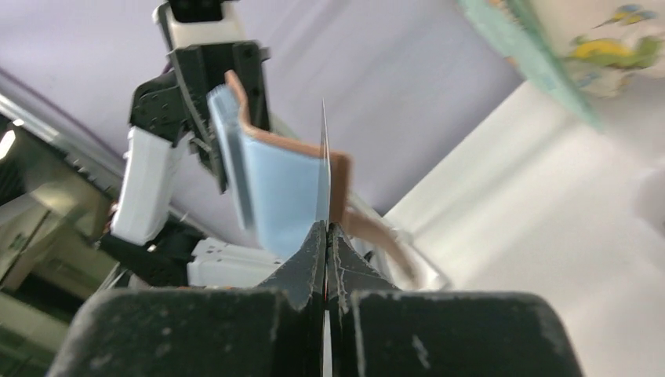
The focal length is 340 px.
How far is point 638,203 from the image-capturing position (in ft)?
1.042

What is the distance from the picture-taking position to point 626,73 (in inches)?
16.60

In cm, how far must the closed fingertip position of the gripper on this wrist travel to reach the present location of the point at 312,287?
7.1

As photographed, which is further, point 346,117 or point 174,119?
point 346,117

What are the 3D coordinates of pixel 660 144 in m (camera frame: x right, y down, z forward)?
(0.387, -0.054, 0.395)

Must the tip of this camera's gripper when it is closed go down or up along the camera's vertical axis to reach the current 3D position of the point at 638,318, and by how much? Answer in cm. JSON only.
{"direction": "down", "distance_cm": 10.1}

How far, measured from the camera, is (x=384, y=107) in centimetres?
74.4

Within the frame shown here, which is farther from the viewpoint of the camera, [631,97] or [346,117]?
[346,117]

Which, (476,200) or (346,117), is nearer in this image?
(476,200)

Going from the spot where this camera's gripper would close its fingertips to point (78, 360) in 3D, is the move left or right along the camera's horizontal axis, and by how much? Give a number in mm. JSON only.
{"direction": "left", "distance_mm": 21}

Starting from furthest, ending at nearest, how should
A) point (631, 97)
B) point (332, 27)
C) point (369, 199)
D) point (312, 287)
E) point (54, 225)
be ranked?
point (54, 225), point (369, 199), point (332, 27), point (631, 97), point (312, 287)

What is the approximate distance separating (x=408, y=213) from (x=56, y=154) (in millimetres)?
683

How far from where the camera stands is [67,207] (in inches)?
29.65

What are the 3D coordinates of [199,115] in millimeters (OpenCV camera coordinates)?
(-104, -59, 269)

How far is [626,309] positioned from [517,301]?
0.401m

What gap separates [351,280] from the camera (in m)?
0.083

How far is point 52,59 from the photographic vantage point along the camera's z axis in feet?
2.229

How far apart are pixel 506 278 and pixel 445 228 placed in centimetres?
17.2

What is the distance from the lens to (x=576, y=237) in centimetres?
40.2

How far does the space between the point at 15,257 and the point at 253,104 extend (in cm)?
550.7

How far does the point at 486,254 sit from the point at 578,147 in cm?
20.1

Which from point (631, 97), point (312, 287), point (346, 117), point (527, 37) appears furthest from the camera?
point (346, 117)

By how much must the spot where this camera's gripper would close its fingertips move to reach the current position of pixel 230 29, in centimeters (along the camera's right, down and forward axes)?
(-8.2, -15.0, 13.1)

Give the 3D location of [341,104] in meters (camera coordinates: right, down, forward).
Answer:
(0.023, -0.185, 0.742)

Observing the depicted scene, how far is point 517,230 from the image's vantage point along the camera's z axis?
0.476m

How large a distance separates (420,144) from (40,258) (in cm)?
535.0

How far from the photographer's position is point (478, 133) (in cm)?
70.7
